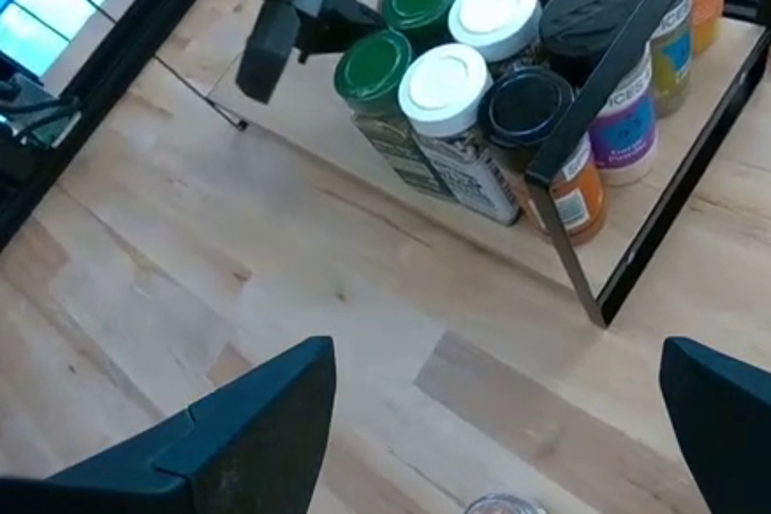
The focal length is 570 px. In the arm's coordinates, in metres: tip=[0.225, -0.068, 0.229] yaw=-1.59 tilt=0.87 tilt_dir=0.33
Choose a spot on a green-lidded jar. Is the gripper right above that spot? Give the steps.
Green-lidded jar: at (375, 60)
Spot straight below the gripper: (633, 471)
Offset right in the picture ≈ -0.086 m
Offset up in the picture ≈ 0.187 m
Picture right, in the arm's axes = (cos(yaw), sin(yaw)) = (cos(-1.59), sin(-1.59)) = (-0.019, -1.000)
Picture up, in the arm's axes = (-sin(yaw), cos(yaw)) = (1.000, -0.019)
Move = offset right * picture right + offset up * picture up = -0.086 * (-0.019, -1.000) + 0.187 * (1.000, -0.019) = (0.189, 0.082) m
Target = tip + move = (0.225, -0.068) + (0.189, 0.082) = (0.414, 0.014) m
Distance to move = sqrt(0.189^2 + 0.082^2) = 0.206 m
Lined up (within 0.02 m)? 0.206 >= 0.02, so no
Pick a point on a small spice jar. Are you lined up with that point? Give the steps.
Small spice jar: at (497, 11)
Spot straight below the gripper: (633, 471)
Offset right in the picture ≈ -0.021 m
Offset up in the picture ≈ 0.195 m
Picture right, in the arm's axes = (cos(yaw), sin(yaw)) = (cos(-1.59), sin(-1.59)) = (-0.019, -1.000)
Picture up, in the arm's axes = (-sin(yaw), cos(yaw)) = (1.000, -0.019)
Move = offset right * picture right + offset up * picture up = -0.021 * (-0.019, -1.000) + 0.195 * (1.000, -0.019) = (0.195, 0.017) m
Target = tip + move = (0.225, -0.068) + (0.195, 0.017) = (0.420, -0.051) m
Distance to move = sqrt(0.195^2 + 0.017^2) = 0.196 m
Lined up (within 0.02 m)? 0.196 >= 0.02, so no
